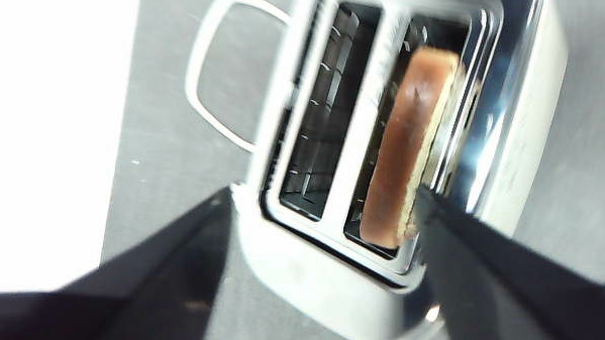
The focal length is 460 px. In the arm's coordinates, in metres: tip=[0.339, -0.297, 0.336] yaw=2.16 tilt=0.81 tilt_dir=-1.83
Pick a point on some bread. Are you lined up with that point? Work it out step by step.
Bread: pixel (412, 148)
Where the gripper would land, going straight down: (495, 204)
Error right in the picture ≈ -0.018 m
Error up in the picture ≈ 0.027 m
Picture right, in the arm's axes = (cos(yaw), sin(yaw)) = (cos(2.16), sin(2.16)) = (-0.556, 0.831)
Picture up, in the arm's axes = (-sin(yaw), cos(yaw)) = (-0.831, -0.556)
Move = error right * picture right + error up * picture up = -0.018 * (-0.556, 0.831) + 0.027 * (-0.831, -0.556) = (-0.012, -0.030) m
New position = tip + move = (0.339, -0.297) + (-0.012, -0.030) = (0.327, -0.327) m
Length of the move = sqrt((-0.012)^2 + (-0.030)^2) = 0.032 m
Lined up (within 0.02 m)? 0.032 >= 0.02, so no
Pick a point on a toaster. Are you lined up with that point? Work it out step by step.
Toaster: pixel (518, 118)
Where the gripper would land, going straight down: (495, 204)
Error right in the picture ≈ 0.023 m
Error up in the picture ≈ 0.047 m
Picture right, in the arm's axes = (cos(yaw), sin(yaw)) = (cos(2.16), sin(2.16)) = (-0.556, 0.831)
Picture up, in the arm's axes = (-sin(yaw), cos(yaw)) = (-0.831, -0.556)
Move = error right * picture right + error up * picture up = 0.023 * (-0.556, 0.831) + 0.047 * (-0.831, -0.556) = (-0.052, -0.007) m
New position = tip + move = (0.339, -0.297) + (-0.052, -0.007) = (0.287, -0.304) m
Length of the move = sqrt((-0.052)^2 + (-0.007)^2) = 0.052 m
Lined up (within 0.02 m)? 0.052 >= 0.02, so no
